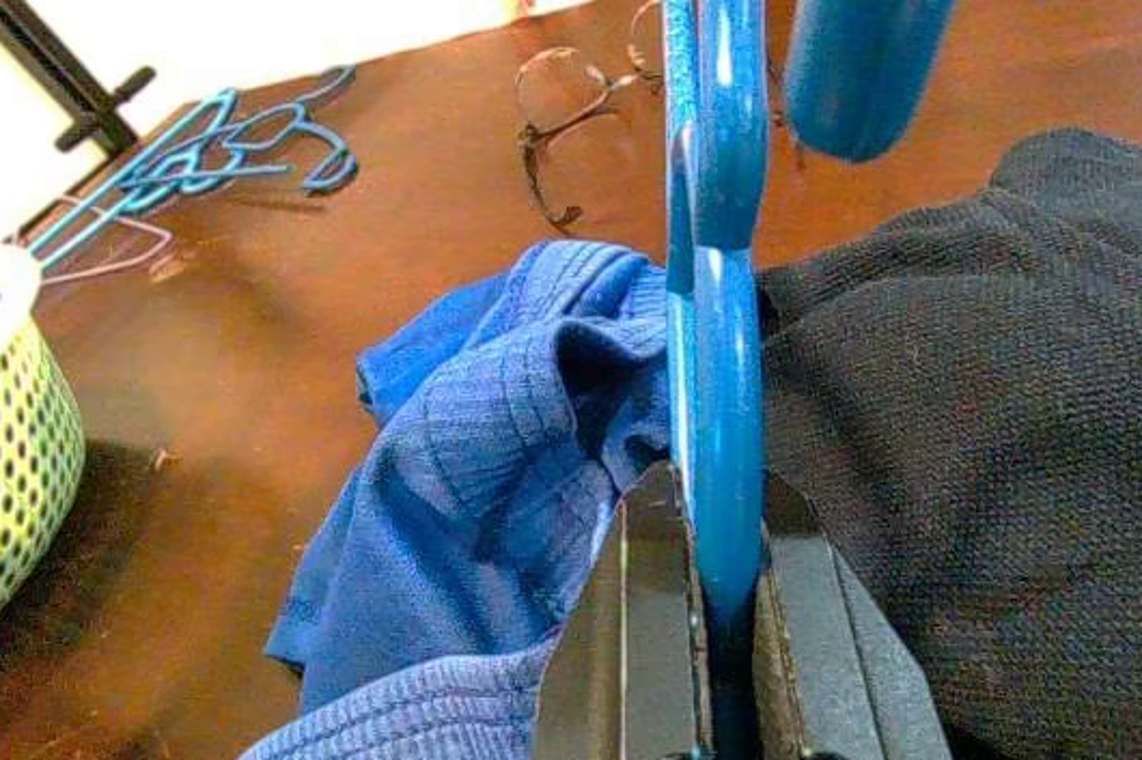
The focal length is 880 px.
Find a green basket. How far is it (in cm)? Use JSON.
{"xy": [11, 420], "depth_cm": 37.4}
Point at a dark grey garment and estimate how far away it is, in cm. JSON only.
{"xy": [1046, 390], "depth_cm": 10.8}
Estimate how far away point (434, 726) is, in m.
0.18
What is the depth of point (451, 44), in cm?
72.2
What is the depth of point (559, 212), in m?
0.44
